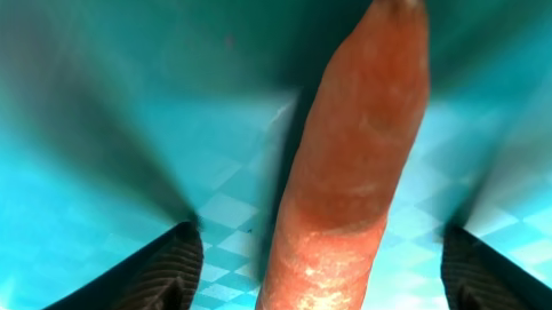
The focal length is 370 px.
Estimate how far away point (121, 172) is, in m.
0.083
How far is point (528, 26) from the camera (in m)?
0.054
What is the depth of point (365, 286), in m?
0.073
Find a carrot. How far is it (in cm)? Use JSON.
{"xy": [366, 113], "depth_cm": 4.6}
